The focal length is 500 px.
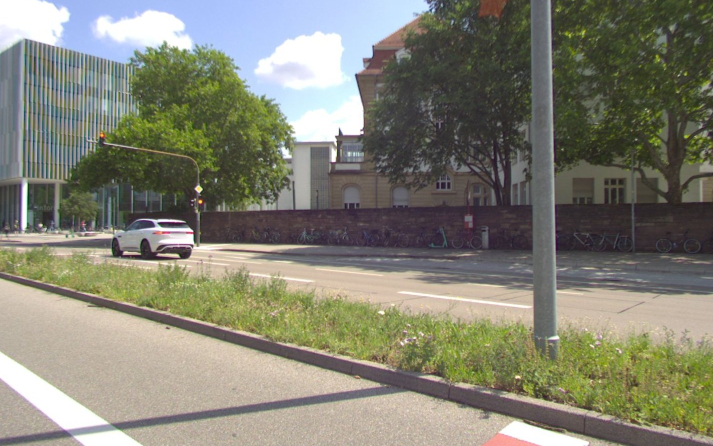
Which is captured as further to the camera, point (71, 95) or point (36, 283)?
point (71, 95)

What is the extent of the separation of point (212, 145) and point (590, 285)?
30.0 metres

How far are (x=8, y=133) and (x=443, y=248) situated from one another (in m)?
76.8

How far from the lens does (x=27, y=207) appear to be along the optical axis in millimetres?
73050

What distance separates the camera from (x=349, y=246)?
30939 mm

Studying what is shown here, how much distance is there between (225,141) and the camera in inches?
1514

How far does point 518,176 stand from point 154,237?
2617 cm

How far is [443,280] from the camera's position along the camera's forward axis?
1435 cm

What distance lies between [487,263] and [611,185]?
54.5 ft

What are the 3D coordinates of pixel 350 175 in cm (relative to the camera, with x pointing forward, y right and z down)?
(4722, -59, -436)

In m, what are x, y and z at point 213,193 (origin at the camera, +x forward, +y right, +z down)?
(39.97, -11.54, -2.28)

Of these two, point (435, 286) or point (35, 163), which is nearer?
point (435, 286)

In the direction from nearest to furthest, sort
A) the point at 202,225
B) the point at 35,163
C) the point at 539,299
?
1. the point at 539,299
2. the point at 202,225
3. the point at 35,163

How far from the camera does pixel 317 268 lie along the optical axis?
18.0 meters

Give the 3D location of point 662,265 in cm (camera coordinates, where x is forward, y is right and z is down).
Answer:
(1729, 1052, 142)

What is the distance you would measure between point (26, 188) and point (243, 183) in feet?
151

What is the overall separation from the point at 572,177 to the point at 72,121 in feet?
246

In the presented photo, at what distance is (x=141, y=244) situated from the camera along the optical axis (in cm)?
2035

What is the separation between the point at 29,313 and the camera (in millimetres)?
7859

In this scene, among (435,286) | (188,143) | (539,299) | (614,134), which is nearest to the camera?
(539,299)

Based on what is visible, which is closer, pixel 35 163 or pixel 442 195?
pixel 442 195

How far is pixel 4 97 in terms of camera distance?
76.5m

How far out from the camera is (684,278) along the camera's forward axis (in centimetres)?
1514
